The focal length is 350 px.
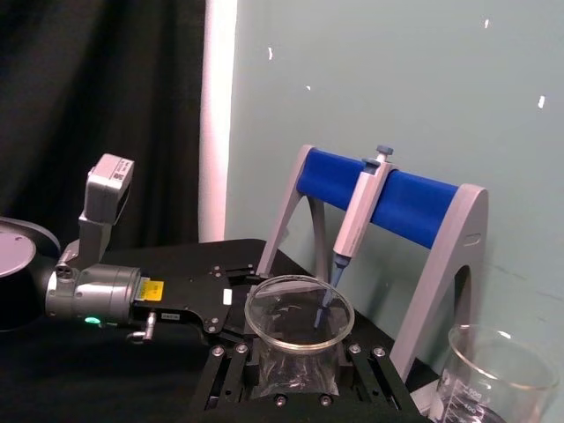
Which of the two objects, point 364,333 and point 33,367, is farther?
point 364,333

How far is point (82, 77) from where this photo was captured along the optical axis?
0.82 meters

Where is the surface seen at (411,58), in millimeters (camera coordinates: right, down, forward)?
(185, -216, 486)

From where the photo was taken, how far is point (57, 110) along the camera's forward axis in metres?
0.80

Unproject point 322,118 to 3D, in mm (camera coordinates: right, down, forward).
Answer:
(83, -179, 666)

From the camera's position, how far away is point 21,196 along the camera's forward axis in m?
0.80

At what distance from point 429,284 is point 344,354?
0.23 meters

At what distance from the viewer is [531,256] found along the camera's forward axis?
0.37 m

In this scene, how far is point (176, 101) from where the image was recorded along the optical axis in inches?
37.51

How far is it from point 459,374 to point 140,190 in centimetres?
87.3

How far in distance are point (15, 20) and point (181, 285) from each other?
0.75 m

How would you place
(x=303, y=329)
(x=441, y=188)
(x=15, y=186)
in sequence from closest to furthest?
(x=303, y=329), (x=441, y=188), (x=15, y=186)

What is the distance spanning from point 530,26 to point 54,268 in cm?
53.6

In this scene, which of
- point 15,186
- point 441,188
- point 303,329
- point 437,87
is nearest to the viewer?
point 303,329

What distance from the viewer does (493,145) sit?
0.40 meters

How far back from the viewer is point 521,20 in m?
0.36

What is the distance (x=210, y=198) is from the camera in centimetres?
107.6

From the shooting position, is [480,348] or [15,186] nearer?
[480,348]

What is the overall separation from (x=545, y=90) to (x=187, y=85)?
0.83 m

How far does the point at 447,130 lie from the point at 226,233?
811 millimetres

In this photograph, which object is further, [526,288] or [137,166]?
[137,166]

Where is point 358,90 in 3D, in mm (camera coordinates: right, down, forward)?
(132, -204, 582)

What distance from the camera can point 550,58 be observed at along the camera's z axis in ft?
1.13
